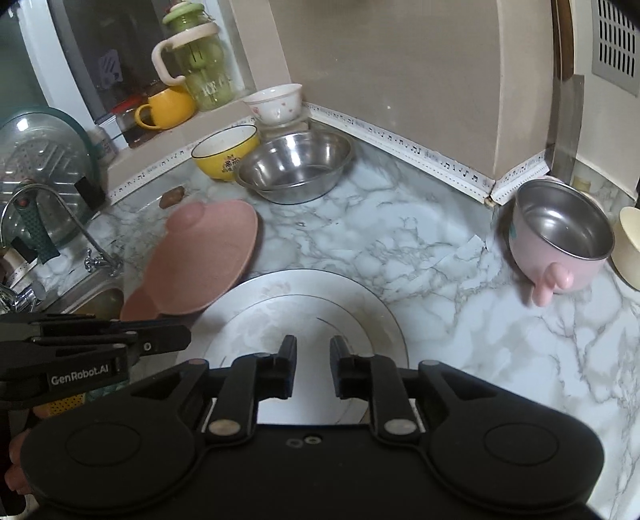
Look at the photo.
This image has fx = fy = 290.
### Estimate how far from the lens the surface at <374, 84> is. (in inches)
13.5 in.

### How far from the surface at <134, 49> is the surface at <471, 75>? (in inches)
25.7 in.

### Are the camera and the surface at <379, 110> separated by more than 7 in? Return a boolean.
True

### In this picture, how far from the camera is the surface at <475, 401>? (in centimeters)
6.2 cm.

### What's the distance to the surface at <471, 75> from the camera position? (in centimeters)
20.9 cm.

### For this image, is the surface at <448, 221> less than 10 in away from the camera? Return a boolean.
False

